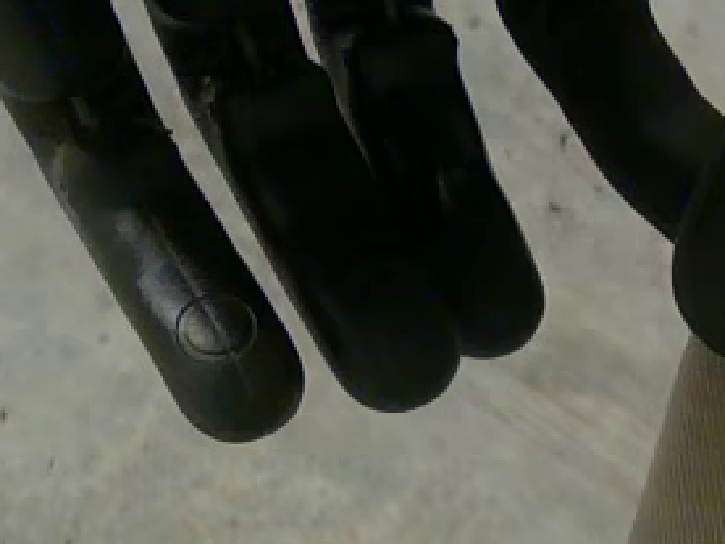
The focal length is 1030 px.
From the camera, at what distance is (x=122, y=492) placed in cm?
48.7

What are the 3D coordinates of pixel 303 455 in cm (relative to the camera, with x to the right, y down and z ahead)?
(-2.8, 8.9, 50.0)

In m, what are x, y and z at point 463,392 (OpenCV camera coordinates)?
(0.051, 0.061, 0.517)

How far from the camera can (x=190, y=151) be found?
1.755 ft

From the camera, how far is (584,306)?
0.536m

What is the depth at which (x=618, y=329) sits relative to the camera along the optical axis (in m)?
0.534

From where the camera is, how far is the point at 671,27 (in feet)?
1.918

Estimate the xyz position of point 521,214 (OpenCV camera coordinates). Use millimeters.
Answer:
(84, -30, 546)

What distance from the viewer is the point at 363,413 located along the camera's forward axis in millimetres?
508

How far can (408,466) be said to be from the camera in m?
0.503

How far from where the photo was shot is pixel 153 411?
49.8 cm

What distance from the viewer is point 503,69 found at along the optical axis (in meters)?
0.565
